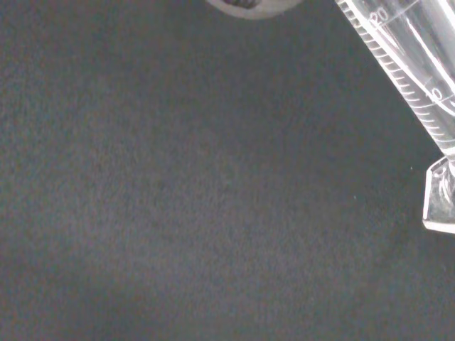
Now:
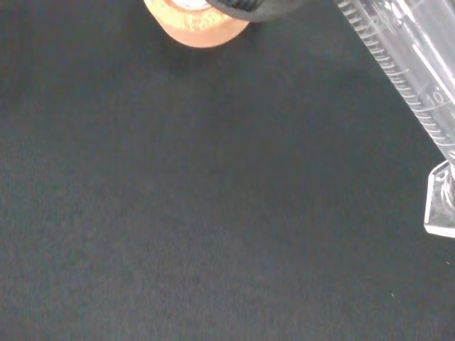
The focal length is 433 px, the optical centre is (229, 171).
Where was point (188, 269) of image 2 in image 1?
[152, 175]
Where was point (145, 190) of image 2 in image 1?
[98, 89]
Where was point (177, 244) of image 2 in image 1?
[139, 149]
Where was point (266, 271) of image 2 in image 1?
[234, 177]
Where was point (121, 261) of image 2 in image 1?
[77, 167]
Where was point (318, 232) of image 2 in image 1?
[288, 138]
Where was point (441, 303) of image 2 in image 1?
[400, 204]
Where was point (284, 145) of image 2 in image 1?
[257, 41]
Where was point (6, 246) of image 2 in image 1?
out of view
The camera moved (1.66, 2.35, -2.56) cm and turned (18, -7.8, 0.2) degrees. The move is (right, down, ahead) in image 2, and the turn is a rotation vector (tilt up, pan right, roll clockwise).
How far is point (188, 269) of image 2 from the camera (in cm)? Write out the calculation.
In image 1: (152, 175)
Lens distortion: small
With the camera's turn undone = (152, 175) rotated by (-18, 7.8, -0.2) degrees = (210, 315)
Parallax in y = 315 - 269 = 46 px
Pixels from centre = 315 - 171 = 144 px
Depth = (focal length · move down - pixels from centre · move ahead) / parallax = (433 · 2.35 - 144 · (-2.56)) / 46 = (1017.55 - (-368.64)) / 46 = 1386.19 / 46 = 30.1 cm
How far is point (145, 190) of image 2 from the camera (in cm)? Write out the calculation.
In image 1: (98, 89)
Lens distortion: small
With the camera's turn undone = (98, 89) rotated by (-18, 7.8, -0.2) degrees = (161, 227)
Parallax in y = 227 - 190 = 37 px
Pixels from centre = 227 - 171 = 56 px
Depth = (focal length · move down - pixels from centre · move ahead) / parallax = (433 · 2.35 - 56 · (-2.56)) / 37 = (1017.55 - (-143.36)) / 37 = 1160.91 / 37 = 31.4 cm
